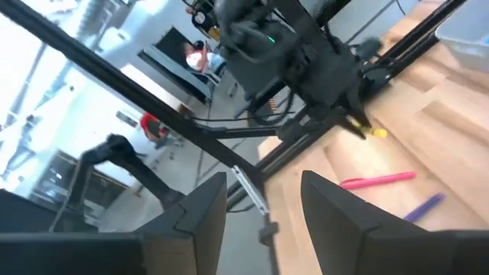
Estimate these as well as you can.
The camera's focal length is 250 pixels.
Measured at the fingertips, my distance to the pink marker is 43.0 cm.
